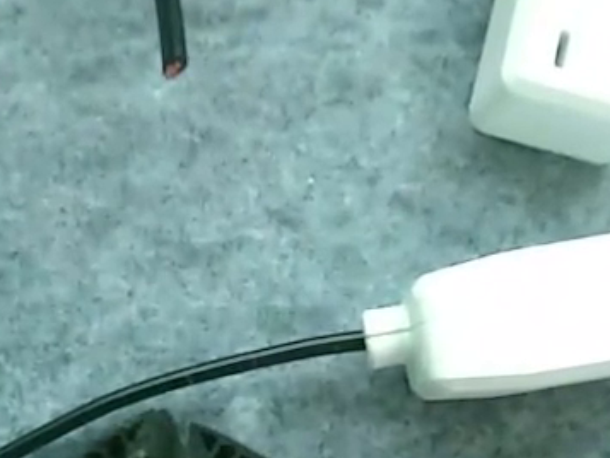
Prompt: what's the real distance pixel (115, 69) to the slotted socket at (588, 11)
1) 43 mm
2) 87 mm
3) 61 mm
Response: 2

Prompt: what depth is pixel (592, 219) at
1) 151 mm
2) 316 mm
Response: 1

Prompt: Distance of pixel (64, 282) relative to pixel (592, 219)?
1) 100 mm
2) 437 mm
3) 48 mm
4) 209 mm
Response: 1

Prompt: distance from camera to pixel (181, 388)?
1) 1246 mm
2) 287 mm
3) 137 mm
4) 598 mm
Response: 3

